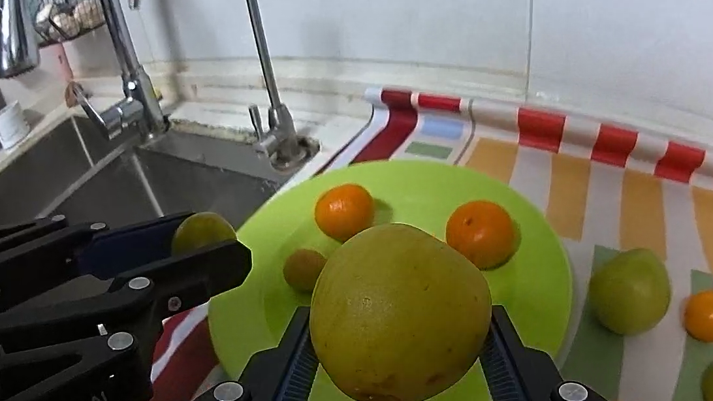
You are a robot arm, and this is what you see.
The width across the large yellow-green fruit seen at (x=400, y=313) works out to 4.6 centimetres.
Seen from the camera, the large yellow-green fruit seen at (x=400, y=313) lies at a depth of 8.7 centimetres.
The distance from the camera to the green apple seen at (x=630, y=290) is 18.2 centimetres.
